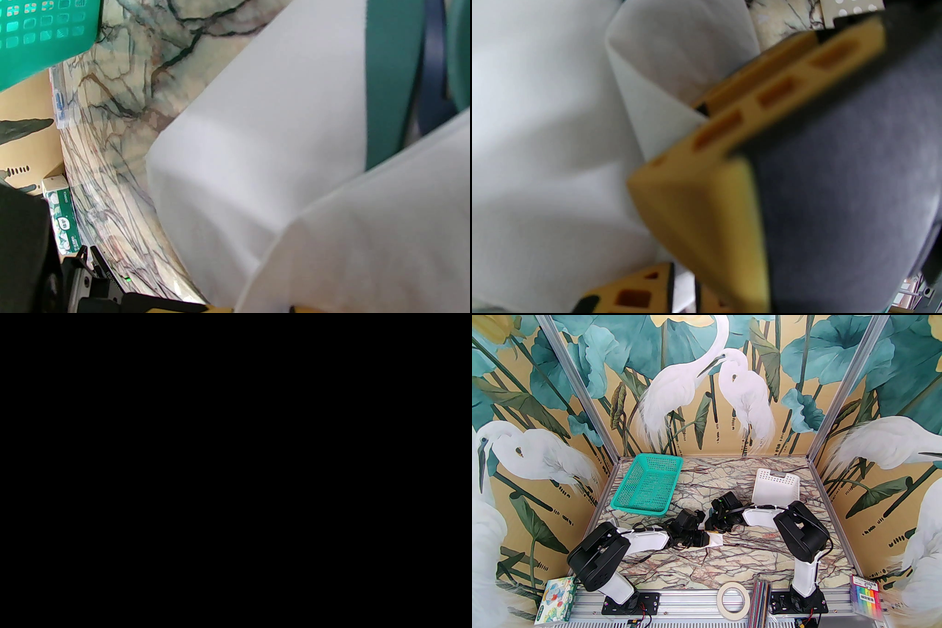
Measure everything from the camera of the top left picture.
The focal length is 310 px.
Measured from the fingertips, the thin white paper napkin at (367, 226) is 4.2 cm away.
